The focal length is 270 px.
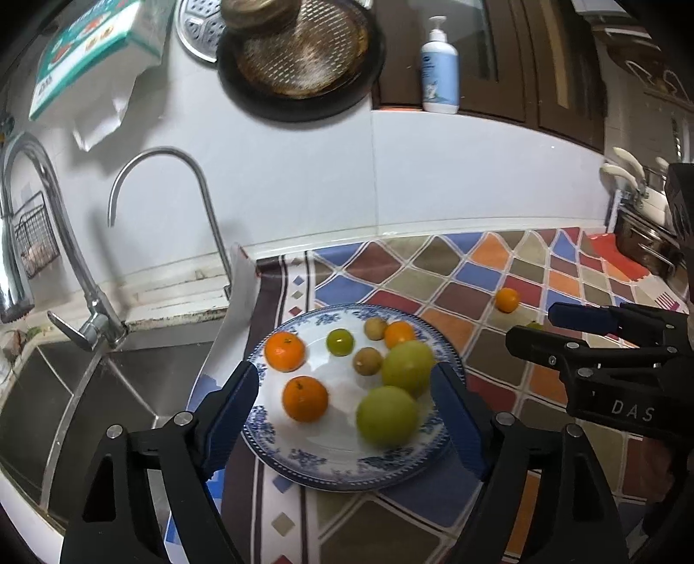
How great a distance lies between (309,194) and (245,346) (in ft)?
0.77

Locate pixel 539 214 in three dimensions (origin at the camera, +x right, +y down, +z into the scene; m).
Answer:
(0.424, -0.174, 0.442)

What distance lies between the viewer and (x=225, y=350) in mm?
276

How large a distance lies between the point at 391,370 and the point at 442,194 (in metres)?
0.33

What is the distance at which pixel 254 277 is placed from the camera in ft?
1.27

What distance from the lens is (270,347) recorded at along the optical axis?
0.819 feet

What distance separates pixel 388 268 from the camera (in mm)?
418

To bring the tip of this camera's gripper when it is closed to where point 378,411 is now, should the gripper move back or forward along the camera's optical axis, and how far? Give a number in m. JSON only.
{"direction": "forward", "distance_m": 0.045}

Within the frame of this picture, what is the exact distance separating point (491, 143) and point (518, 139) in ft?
0.24

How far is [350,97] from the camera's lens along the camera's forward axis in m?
0.28

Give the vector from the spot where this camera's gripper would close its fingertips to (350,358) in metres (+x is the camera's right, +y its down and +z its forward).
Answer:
(0.008, 0.031, 0.141)

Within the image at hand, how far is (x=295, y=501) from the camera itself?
0.508ft

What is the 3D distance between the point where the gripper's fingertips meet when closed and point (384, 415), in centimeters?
7.2

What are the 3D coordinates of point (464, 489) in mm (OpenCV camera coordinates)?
(92, 148, 147)

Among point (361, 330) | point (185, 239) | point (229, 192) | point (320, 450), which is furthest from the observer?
point (185, 239)

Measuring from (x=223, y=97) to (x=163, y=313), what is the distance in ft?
1.18

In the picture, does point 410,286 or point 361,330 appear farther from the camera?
point 410,286

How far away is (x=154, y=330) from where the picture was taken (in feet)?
1.20

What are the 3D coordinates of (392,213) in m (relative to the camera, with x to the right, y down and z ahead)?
(0.079, -0.131, 0.412)

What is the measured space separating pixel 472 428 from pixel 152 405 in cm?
35.0

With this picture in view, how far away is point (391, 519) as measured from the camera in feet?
0.45

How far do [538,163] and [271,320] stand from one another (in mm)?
567

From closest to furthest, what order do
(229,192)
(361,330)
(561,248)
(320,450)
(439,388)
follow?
(439,388)
(320,450)
(361,330)
(229,192)
(561,248)

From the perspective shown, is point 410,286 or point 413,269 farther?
point 413,269

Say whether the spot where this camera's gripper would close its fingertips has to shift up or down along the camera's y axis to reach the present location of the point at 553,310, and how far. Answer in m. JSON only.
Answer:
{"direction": "up", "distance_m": 0.023}

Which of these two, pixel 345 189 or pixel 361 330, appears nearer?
pixel 361 330

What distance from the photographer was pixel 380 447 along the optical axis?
184 millimetres
